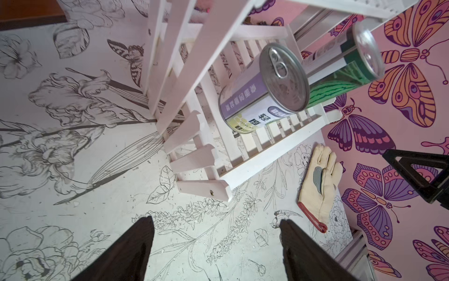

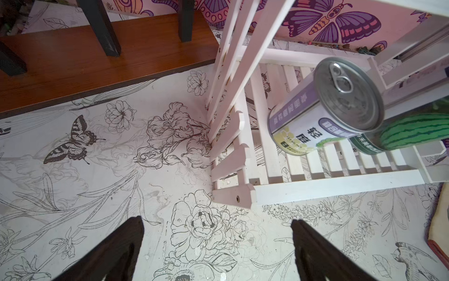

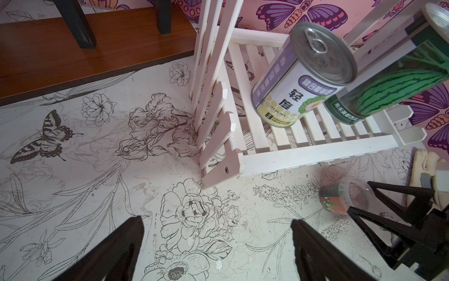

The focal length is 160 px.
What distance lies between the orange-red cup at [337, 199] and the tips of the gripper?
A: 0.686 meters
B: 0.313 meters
B
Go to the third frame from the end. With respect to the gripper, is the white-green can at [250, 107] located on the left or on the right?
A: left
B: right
B
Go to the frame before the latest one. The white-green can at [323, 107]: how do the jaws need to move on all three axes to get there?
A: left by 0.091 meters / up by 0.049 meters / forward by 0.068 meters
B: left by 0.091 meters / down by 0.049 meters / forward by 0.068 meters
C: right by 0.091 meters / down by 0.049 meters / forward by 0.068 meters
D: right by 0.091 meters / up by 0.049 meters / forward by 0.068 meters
D
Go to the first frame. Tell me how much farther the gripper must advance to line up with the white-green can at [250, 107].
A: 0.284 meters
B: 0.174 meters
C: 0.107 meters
C
